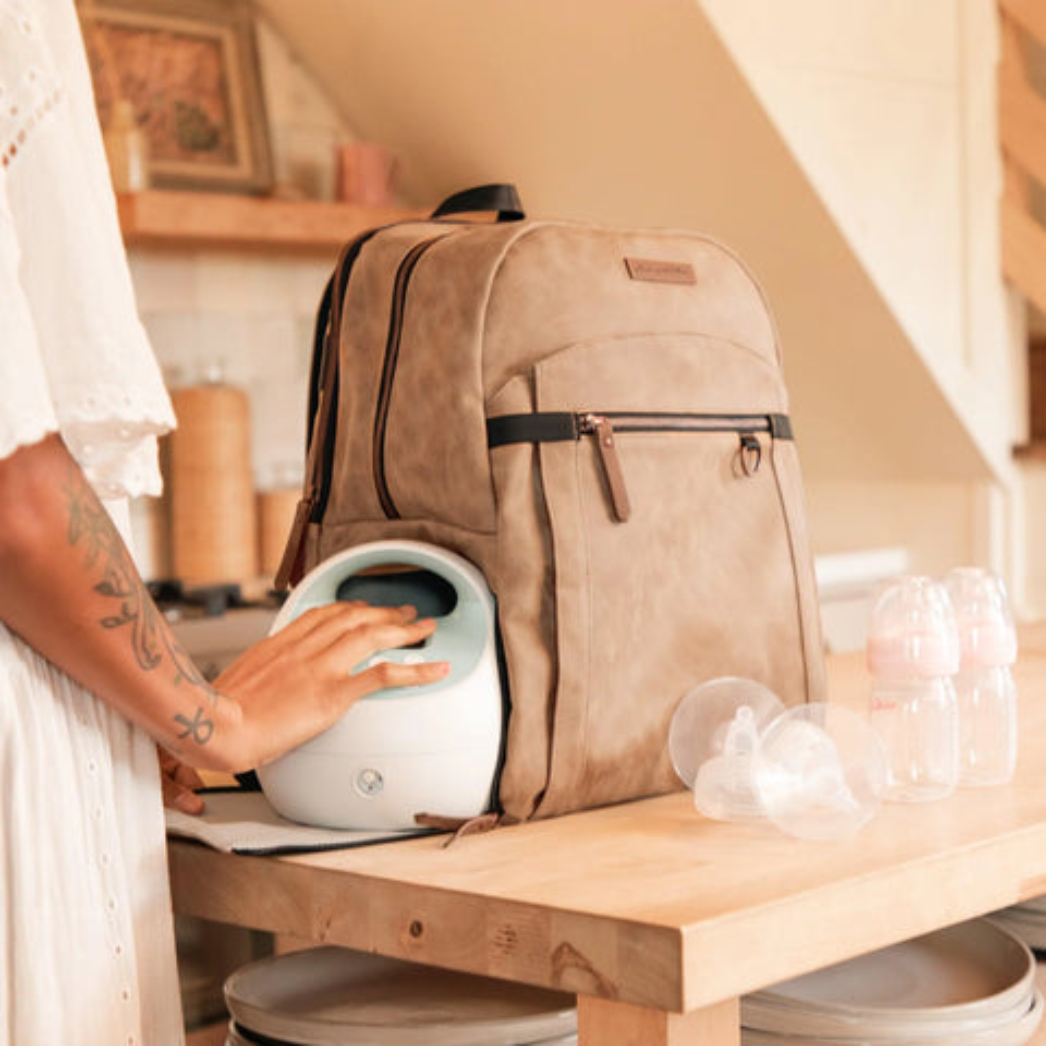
the baby bottle at pixel (x=916, y=687) physical width: 6 centimetres
the white plate at pixel (x=907, y=988) observed depth: 190 centimetres
length of the baby bottle at pixel (x=916, y=687): 15 centimetres
the pink bottle lid at pixel (x=911, y=654) overall length: 6 centimetres
estimated 3D distance, the pink bottle lid at pixel (x=911, y=654) to the beige backpack at pixel (x=569, y=473): 26 centimetres
